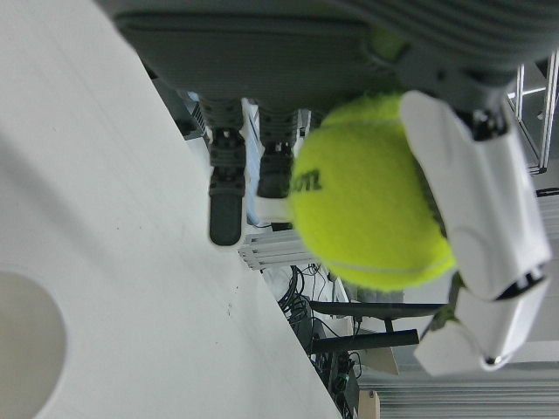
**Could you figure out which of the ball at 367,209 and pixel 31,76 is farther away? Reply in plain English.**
When the ball at 367,209 and pixel 31,76 are compared by camera distance, the farther is pixel 31,76.

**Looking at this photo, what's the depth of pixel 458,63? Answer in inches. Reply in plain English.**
The z-distance from the camera to pixel 458,63 is 2.4 inches.

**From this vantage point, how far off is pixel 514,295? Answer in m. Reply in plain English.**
The distance between the lens and pixel 514,295 is 0.083 metres.

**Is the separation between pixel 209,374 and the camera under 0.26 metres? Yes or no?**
no

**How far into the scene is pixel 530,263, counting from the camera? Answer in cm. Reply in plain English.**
The estimated depth of pixel 530,263 from the camera is 7.9 centimetres.

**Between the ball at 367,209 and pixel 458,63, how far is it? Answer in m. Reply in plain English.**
As the crow flies, pixel 458,63 to the ball at 367,209 is 0.045 metres.

